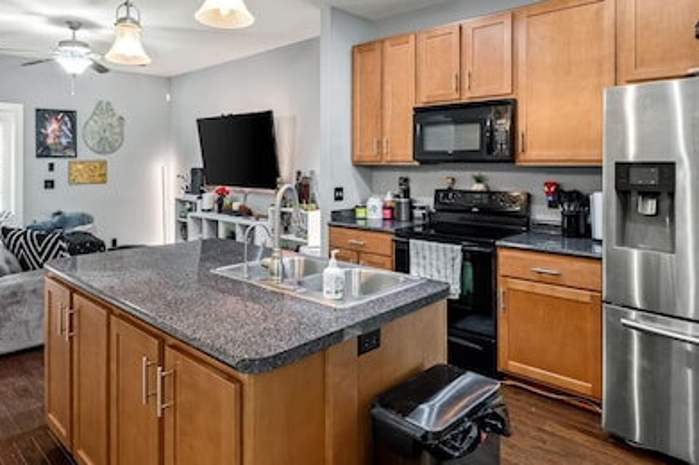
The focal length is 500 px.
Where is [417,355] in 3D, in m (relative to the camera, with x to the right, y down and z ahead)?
(0.24, 0.43, 1.90)

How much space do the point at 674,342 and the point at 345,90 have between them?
2793 millimetres

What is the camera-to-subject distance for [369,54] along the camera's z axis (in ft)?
13.0

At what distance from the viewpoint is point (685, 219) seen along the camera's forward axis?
2.32 meters

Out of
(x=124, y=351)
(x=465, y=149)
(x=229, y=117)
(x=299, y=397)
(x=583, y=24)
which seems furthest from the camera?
(x=229, y=117)

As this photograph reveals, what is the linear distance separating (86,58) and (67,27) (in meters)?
0.59

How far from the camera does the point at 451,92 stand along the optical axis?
11.6 ft

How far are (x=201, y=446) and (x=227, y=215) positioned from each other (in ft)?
15.3

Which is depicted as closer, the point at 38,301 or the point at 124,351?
the point at 124,351

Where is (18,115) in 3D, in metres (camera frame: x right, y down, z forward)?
(-3.98, -1.41, 5.61)

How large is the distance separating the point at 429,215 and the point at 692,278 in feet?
6.30

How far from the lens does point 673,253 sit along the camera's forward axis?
7.84 ft

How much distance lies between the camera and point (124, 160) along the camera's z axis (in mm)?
6753

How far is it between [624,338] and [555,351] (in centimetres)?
46

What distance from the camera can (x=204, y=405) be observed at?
1415 mm

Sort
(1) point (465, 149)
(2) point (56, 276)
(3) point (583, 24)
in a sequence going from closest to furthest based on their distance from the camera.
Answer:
(2) point (56, 276)
(3) point (583, 24)
(1) point (465, 149)

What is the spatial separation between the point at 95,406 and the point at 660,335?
249 cm

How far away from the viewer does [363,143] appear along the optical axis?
410 centimetres

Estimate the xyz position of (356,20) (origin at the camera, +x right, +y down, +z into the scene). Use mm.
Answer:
(57, -1829, 4092)

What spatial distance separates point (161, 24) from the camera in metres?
4.36

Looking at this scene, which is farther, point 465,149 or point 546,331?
point 465,149

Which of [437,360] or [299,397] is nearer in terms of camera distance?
[299,397]

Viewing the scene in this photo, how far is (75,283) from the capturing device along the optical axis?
2035 millimetres
